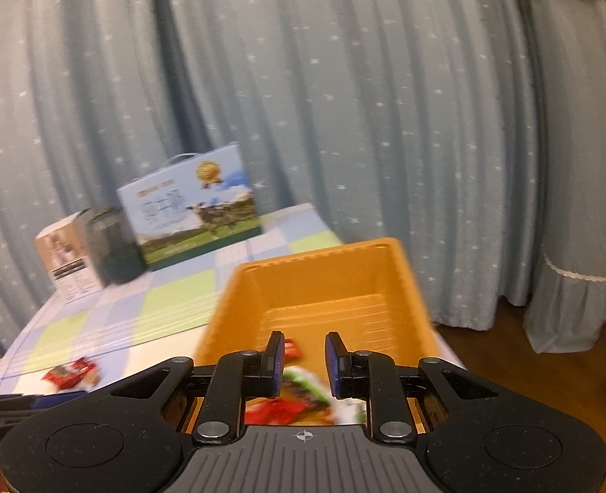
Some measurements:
depth from camera for the tray at x=317, y=277
I need it in millimeters. No need to be exact. Number only. -> 398
At what distance from the camera does point x=197, y=388 appear? I need it in millimeters. No need to be exact. Number only. -> 82
Point x=215, y=214 — depth? I need it in millimeters. No need to be exact. Number only. -> 637
If you stretched a string from the tray at x=317, y=277 straight to point x=60, y=106, how long would it be? I need it in millimeters. No need to be exact. Number only. -> 863
